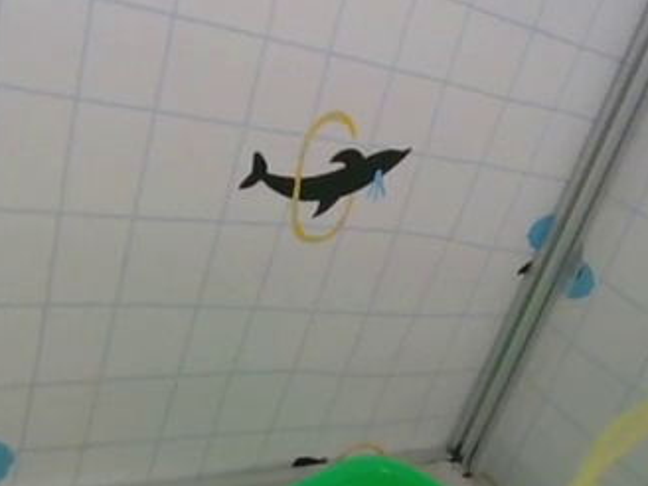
Operator: the depth at point (453, 384) in inches? Digits only.
Robot: 38.8
Operator: Who's closer to the camera, point (429, 289) or point (16, 192)?
Robot: point (16, 192)
Operator: Point (91, 70) is how far from the camera in inches? Digits only.
Robot: 22.9
Operator: Point (392, 427) or point (305, 317): which one is farther away from the camera?
Robot: point (392, 427)
Operator: What depth does the camera see point (518, 232) at in inches? Digits only.
Robot: 36.1
